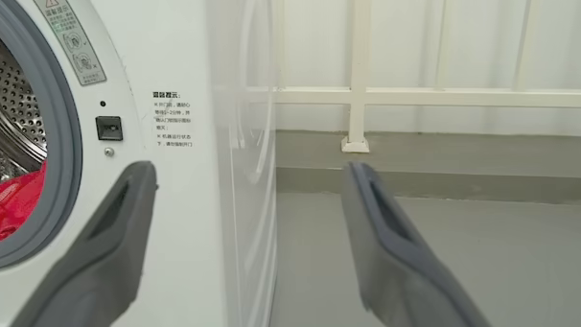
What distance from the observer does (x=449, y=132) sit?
143.7 cm

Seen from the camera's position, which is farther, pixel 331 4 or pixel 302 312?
pixel 331 4

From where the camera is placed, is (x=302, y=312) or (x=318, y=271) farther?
(x=318, y=271)

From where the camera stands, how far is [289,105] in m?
1.400

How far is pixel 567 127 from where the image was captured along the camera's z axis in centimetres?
140.7

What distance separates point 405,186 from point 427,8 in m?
0.466

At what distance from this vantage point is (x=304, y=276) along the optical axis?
95.5 cm

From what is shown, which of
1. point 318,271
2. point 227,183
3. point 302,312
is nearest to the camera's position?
point 227,183

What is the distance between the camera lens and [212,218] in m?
0.393

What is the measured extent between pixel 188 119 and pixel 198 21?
0.076 m

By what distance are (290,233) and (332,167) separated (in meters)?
0.233

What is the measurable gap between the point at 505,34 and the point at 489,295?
0.694m

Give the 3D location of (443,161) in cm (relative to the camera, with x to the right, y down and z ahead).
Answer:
(39.0, -0.7, 127.8)

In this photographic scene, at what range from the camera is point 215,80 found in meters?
0.351

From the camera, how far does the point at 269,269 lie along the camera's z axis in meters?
0.798

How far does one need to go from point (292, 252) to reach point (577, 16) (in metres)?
0.926

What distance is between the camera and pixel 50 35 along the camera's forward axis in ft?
1.166

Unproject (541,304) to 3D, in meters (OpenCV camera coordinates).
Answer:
(0.442, 0.250, 0.904)

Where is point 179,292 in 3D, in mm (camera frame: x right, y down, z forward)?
(-103, 118, 429)

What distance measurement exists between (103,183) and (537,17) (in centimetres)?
116.4

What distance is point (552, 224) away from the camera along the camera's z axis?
1.148m

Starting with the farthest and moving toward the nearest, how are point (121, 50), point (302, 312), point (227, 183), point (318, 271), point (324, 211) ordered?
1. point (324, 211)
2. point (318, 271)
3. point (302, 312)
4. point (227, 183)
5. point (121, 50)

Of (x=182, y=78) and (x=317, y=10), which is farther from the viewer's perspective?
(x=317, y=10)
